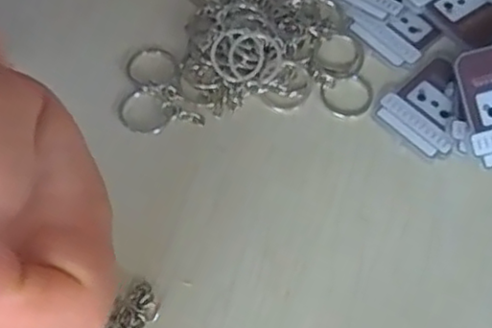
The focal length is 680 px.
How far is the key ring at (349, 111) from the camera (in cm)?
32.1
